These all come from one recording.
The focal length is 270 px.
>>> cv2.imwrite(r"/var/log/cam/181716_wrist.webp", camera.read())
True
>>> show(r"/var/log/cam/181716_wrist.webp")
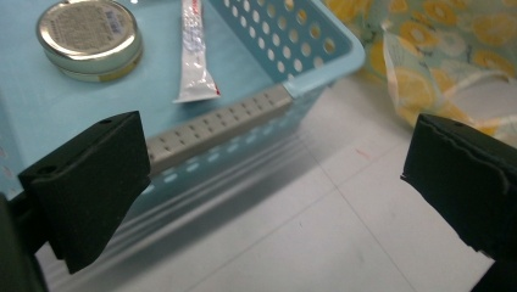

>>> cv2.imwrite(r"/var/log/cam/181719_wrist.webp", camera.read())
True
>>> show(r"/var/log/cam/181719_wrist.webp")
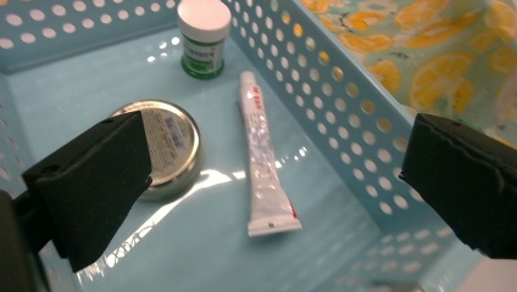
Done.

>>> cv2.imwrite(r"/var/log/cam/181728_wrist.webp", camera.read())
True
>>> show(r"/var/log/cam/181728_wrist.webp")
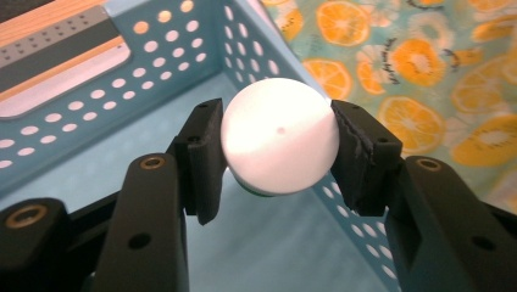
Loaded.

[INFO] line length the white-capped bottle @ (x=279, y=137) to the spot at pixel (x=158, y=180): 3.7 centimeters
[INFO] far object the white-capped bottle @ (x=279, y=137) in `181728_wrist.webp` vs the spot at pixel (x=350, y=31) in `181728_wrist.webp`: The spot at pixel (x=350, y=31) in `181728_wrist.webp`
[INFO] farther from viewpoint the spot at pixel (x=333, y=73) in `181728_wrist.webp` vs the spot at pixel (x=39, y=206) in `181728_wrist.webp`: The spot at pixel (x=333, y=73) in `181728_wrist.webp`
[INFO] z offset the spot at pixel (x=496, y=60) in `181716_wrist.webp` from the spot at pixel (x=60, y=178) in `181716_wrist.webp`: 26.1 centimeters
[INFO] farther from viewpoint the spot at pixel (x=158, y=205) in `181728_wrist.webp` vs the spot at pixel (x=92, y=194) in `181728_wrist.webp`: The spot at pixel (x=92, y=194) in `181728_wrist.webp`
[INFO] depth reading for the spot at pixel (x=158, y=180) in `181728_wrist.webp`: 6.9 centimeters
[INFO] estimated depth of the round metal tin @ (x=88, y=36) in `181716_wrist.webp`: 19.6 centimeters
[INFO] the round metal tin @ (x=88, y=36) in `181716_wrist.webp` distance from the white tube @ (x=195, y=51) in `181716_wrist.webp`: 7.9 centimeters
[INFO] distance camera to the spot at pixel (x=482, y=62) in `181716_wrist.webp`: 30.8 centimeters
